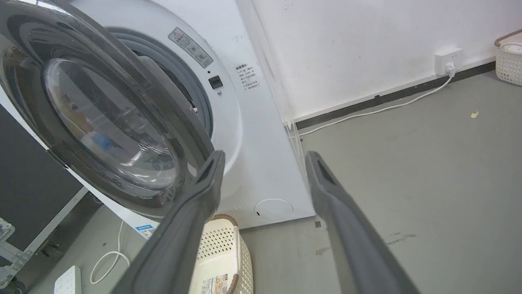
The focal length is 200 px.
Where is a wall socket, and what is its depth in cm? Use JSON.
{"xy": [450, 55], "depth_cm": 78.5}
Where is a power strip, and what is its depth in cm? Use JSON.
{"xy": [64, 282], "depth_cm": 76.6}
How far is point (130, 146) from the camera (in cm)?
49.7
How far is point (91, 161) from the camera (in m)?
0.491
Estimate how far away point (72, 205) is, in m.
1.035
